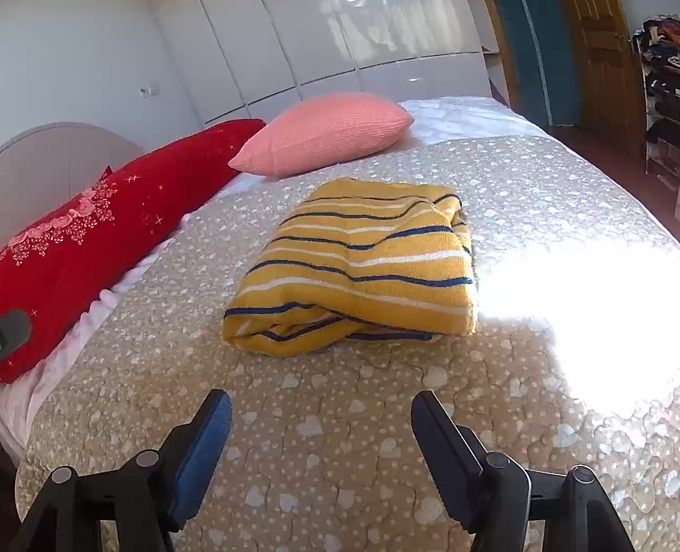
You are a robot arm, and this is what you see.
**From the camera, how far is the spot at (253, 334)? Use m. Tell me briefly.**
The depth at the spot at (253, 334) is 0.266 metres.

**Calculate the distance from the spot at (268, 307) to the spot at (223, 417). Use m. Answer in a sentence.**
A straight line from the spot at (268, 307) to the spot at (223, 417) would be 0.157 metres long.

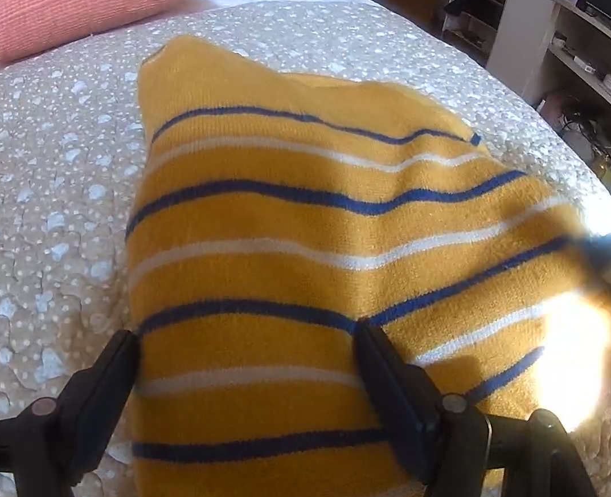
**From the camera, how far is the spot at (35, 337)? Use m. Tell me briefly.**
The depth at the spot at (35, 337) is 0.134 metres.

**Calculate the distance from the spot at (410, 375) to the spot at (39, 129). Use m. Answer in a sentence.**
A straight line from the spot at (410, 375) to the spot at (39, 129) would be 0.331 metres long.

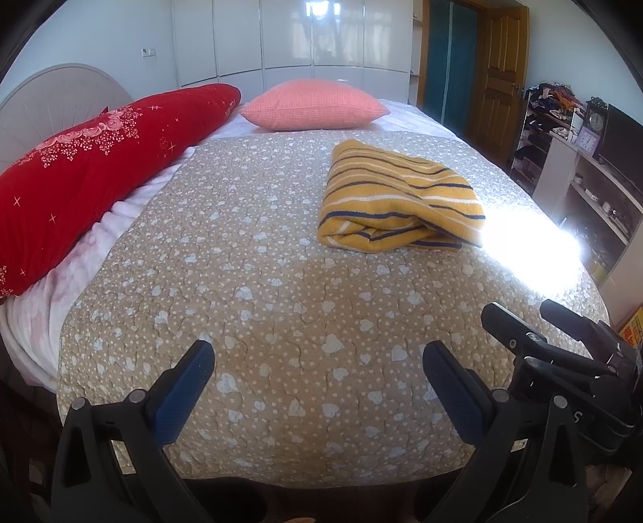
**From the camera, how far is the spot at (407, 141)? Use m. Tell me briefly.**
The depth at the spot at (407, 141) is 0.598 metres.

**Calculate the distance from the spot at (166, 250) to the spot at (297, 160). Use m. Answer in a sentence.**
A straight line from the spot at (166, 250) to the spot at (297, 160) would be 0.332 metres long.

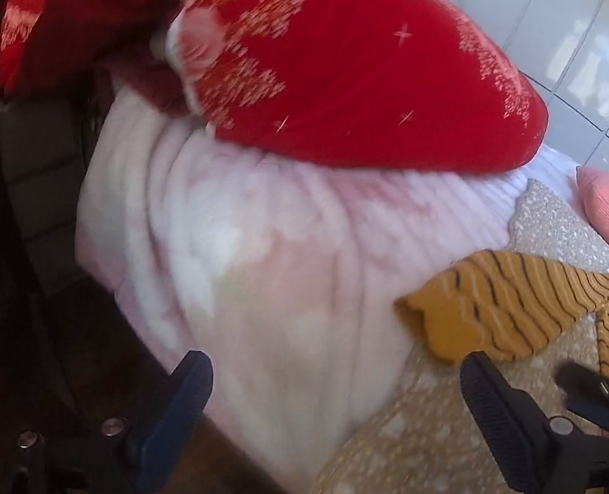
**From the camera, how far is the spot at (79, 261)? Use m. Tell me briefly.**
The depth at the spot at (79, 261) is 0.342 metres.

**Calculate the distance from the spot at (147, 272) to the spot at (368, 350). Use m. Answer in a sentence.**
A straight line from the spot at (147, 272) to the spot at (368, 350) would be 0.218 metres long.

